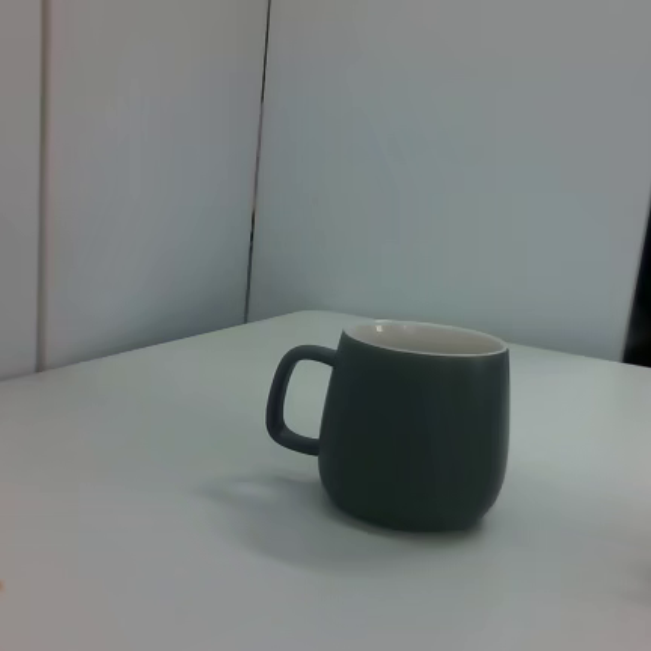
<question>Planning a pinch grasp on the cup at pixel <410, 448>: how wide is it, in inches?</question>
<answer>The cup at pixel <410, 448>: about 5.0 inches.</answer>
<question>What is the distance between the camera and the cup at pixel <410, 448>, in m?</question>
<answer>Maybe 0.425 metres.</answer>
